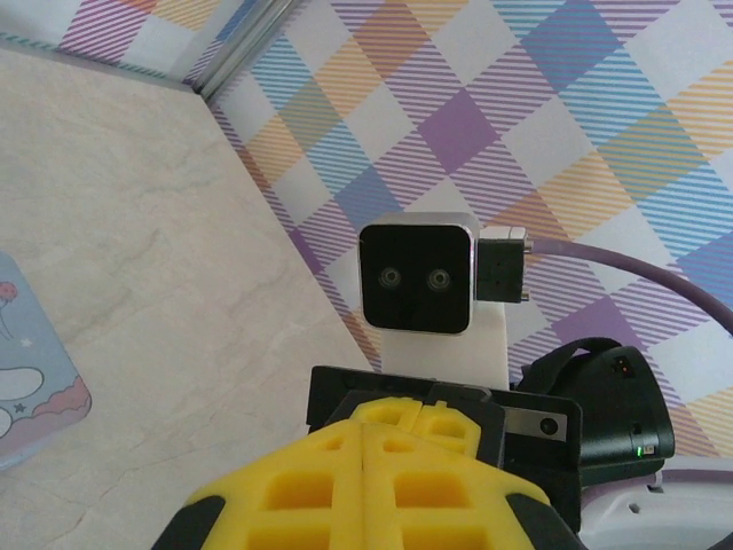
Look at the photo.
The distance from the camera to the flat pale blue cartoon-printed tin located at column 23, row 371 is 269 millimetres.
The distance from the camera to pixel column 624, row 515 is 260 millimetres.
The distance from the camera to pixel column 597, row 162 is 588 millimetres.
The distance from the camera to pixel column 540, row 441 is 159 millimetres.
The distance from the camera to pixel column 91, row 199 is 467 millimetres.
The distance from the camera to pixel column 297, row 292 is 660 millimetres.
